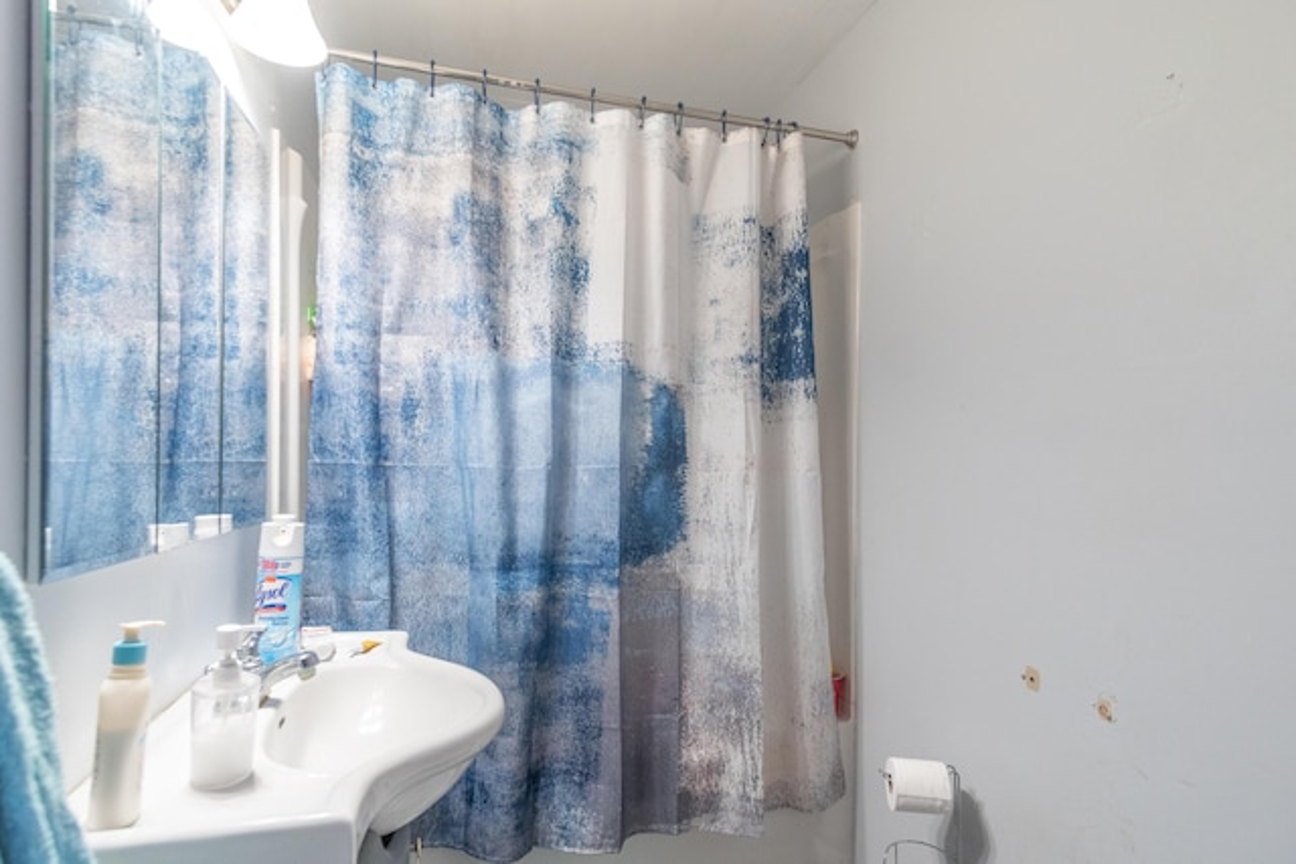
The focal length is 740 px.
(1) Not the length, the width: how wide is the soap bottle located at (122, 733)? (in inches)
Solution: ~1.8 inches
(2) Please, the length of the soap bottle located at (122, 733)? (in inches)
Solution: ~7.6 inches
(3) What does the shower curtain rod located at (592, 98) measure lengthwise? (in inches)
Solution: ~47.6 inches
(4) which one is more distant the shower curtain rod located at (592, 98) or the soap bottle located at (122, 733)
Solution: the shower curtain rod
